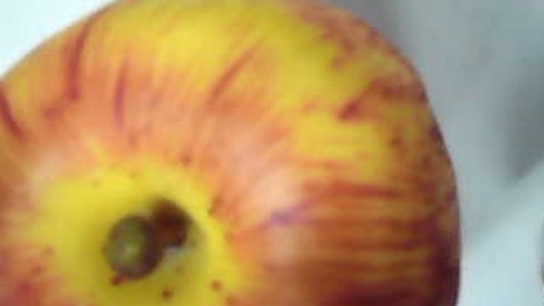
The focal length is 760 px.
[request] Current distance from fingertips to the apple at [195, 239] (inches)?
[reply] Approximately 1.9 in.
